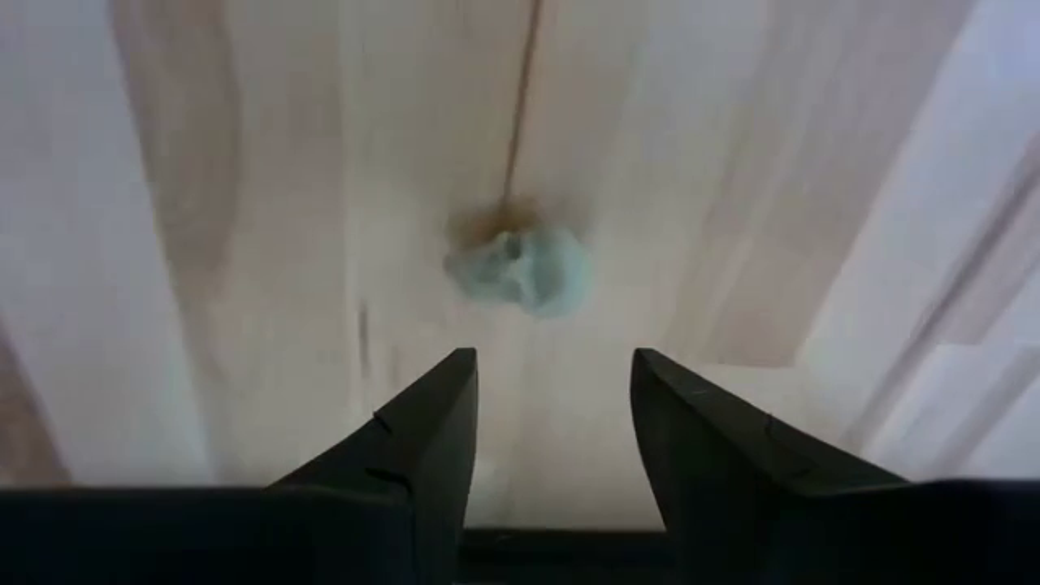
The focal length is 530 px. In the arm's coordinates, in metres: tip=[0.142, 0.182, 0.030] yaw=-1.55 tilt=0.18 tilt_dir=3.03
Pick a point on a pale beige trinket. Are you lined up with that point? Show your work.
Pale beige trinket: pixel (524, 270)
Going straight down, the gripper lands at: (559, 317)
Error right in the image ~ -0.010 m
Error up in the image ~ 0.014 m
Image right, in the arm's axes = (cos(yaw), sin(yaw)) = (cos(-1.55), sin(-1.55)) = (0.021, -1.000)
Image up, in the arm's axes = (-sin(yaw), cos(yaw)) = (1.000, 0.021)
Move = error right * image right + error up * image up = -0.010 * (0.021, -1.000) + 0.014 * (1.000, 0.021) = (0.014, 0.010) m
New position = tip + move = (0.142, 0.182) + (0.014, 0.010) = (0.156, 0.192) m
Distance to move = sqrt(0.014**2 + 0.010**2) = 0.017 m
Lined up (within 0.02 m)? 0.017 < 0.02, so yes
